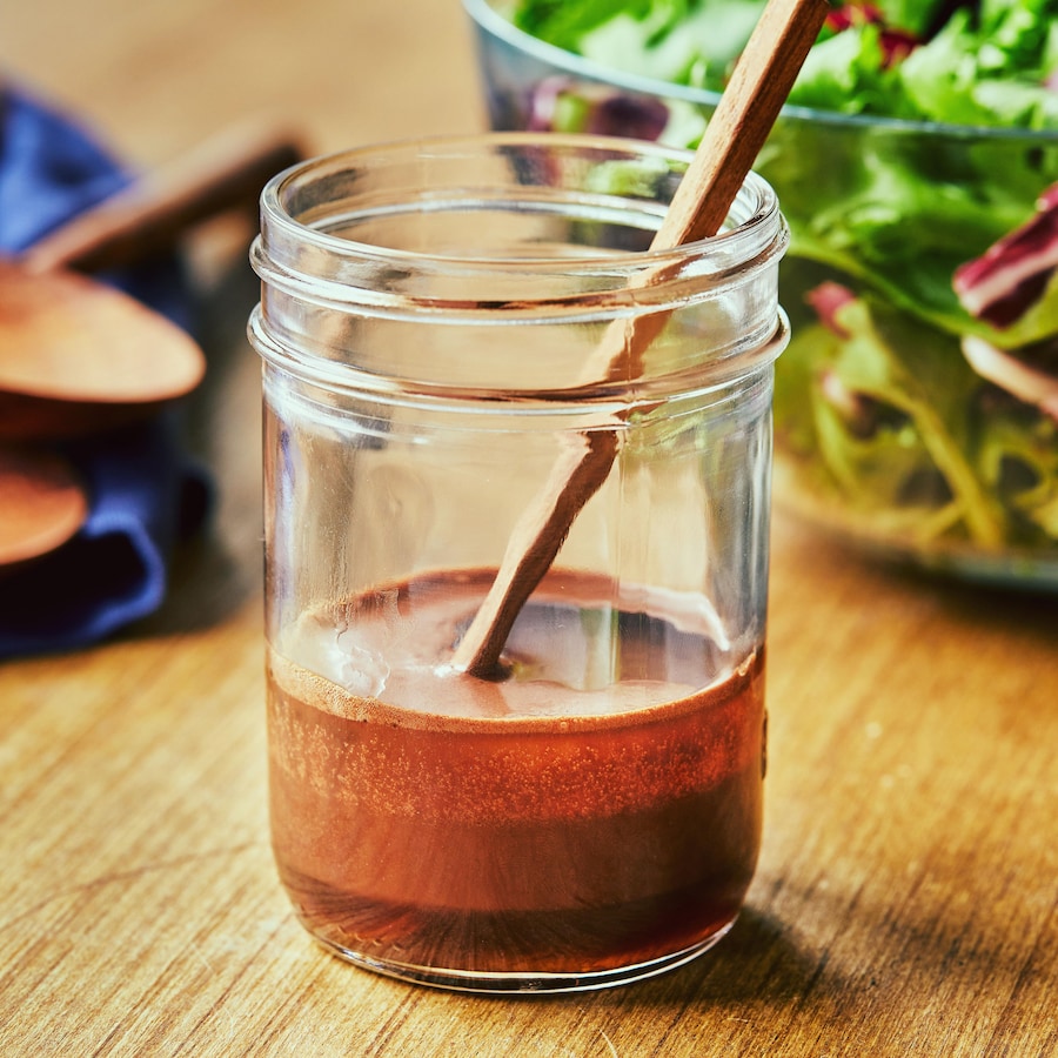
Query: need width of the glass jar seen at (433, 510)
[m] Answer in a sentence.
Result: The real width of the glass jar seen at (433, 510) is roughly 0.079 m.
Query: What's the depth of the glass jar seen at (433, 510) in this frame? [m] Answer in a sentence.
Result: The glass jar seen at (433, 510) has a depth from the camera of 0.418 m.
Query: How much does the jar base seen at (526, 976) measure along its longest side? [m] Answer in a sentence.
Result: The longest side of the jar base seen at (526, 976) is approximately 0.066 m.
